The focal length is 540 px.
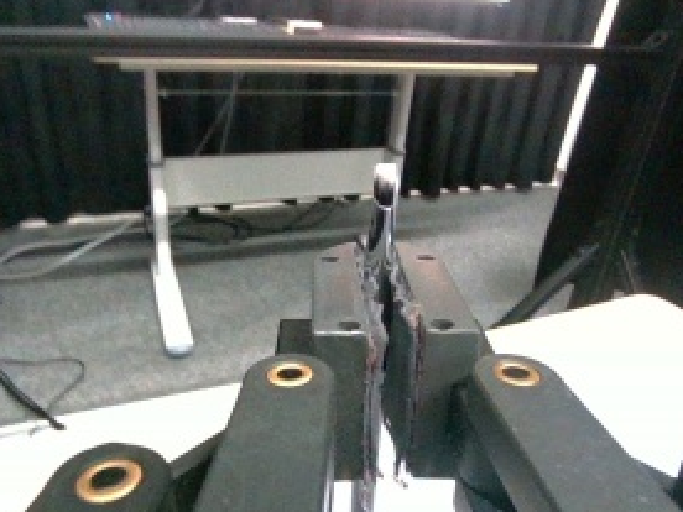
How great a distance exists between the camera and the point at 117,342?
1360 millimetres

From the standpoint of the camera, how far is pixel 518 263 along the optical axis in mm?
1923

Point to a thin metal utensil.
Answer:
[384,211]

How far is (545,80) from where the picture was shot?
229.2 cm

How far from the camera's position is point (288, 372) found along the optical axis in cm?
7.2

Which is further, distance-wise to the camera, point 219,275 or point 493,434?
point 219,275

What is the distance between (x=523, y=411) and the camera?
0.065 m

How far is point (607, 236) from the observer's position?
4.574ft

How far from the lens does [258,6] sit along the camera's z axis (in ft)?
4.900

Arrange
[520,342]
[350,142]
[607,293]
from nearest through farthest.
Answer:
[520,342], [607,293], [350,142]

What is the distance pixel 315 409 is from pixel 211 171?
1.531 m

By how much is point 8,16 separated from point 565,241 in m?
1.684

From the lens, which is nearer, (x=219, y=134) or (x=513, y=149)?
(x=219, y=134)

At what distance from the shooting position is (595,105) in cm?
130.2

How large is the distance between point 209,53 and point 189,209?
50.68 inches

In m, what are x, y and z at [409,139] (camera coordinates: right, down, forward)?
(0.271, -0.468, 2.194)

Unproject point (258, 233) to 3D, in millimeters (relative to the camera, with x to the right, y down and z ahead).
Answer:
(-305, -81, 1960)

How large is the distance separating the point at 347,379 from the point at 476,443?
20 millimetres
